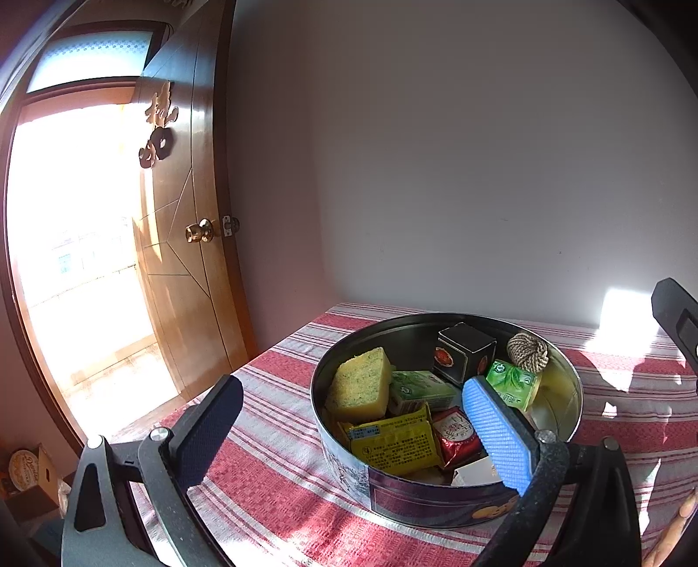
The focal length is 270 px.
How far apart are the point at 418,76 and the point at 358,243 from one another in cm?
40.4

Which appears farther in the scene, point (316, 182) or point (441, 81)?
point (316, 182)

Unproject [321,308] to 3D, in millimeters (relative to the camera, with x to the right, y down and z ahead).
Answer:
(-80, 20, 717)

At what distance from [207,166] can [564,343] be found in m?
0.882

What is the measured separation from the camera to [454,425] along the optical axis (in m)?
0.208

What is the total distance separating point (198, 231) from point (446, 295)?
0.631m

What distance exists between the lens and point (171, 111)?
57.6 centimetres

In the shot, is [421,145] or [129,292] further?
[129,292]

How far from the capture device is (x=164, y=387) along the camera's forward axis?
160.6 cm

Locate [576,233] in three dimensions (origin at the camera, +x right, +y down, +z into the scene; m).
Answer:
(0.415, -0.123, 0.354)

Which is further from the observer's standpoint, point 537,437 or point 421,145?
point 421,145

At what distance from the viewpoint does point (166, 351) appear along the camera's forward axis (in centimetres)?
112.3

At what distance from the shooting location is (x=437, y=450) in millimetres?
192

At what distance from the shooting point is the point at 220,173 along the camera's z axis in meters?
0.578

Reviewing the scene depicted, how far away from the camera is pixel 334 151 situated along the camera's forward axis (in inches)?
21.55

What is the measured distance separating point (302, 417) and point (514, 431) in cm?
25.8

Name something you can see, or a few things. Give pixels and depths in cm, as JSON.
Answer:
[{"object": "green tea box", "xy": [416, 390], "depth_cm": 24.0}, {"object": "round cookie tin", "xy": [418, 497], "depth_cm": 12.9}, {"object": "yellow sponge", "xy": [359, 384], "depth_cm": 22.9}, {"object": "yellow sachet", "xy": [397, 444], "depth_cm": 19.6}, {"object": "red foil packet", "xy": [456, 438], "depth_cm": 19.2}, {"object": "red-and-white striped tablecloth", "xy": [271, 493], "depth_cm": 18.3}]

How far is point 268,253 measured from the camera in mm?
748
